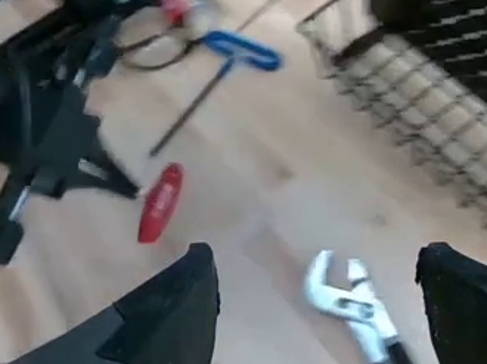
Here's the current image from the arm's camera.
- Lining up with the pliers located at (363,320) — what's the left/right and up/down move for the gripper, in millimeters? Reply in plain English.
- Adjust 60mm to the right and 182mm down.
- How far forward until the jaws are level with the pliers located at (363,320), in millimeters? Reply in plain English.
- Approximately 221mm.
